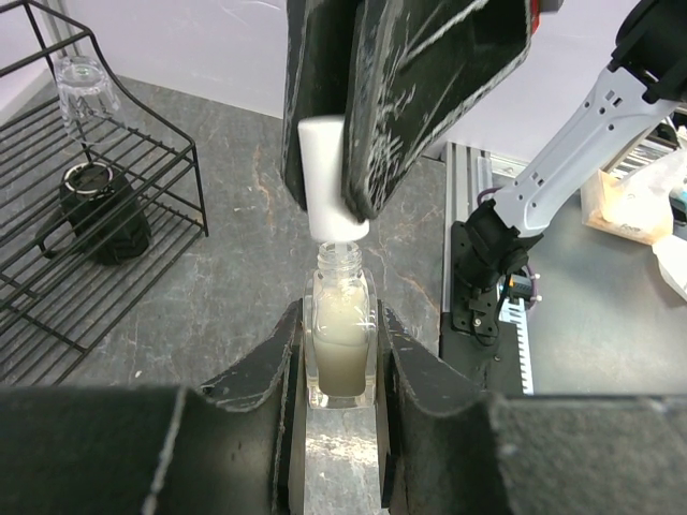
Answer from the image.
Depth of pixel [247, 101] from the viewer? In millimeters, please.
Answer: 774 millimeters
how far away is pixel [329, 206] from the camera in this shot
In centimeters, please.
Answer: 10.6 centimeters
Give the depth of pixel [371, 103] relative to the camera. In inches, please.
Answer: 3.7 inches
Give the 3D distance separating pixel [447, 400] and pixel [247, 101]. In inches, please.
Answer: 31.4 inches
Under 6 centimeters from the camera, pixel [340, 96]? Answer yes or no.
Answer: No
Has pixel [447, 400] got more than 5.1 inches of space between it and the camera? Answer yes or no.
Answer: No
